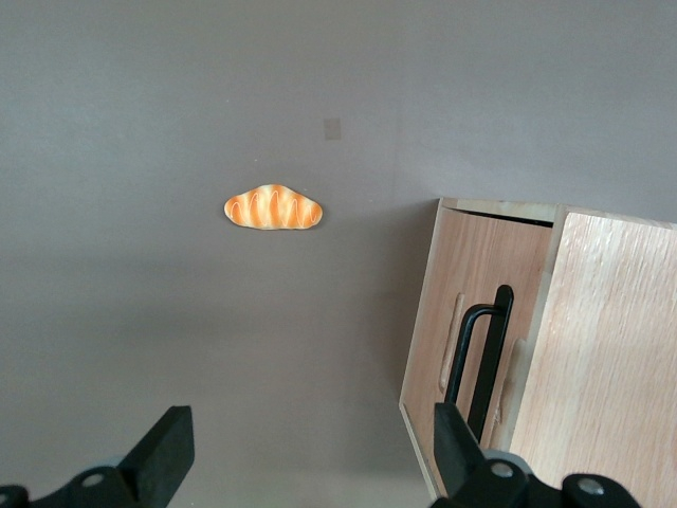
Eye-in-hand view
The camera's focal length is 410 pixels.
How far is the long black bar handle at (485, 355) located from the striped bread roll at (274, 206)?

333 millimetres

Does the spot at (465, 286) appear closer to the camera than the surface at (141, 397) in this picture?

yes

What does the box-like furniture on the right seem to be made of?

Light-coloured wood

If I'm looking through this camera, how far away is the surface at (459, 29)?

Looks like 576 millimetres.

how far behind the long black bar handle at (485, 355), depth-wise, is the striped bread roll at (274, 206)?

I'd say 179 millimetres.

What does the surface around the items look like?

A plain, smooth grey surface

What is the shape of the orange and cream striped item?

It is a rounded, elongated oval that narrows toward its ends.

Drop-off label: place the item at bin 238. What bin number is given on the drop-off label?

238

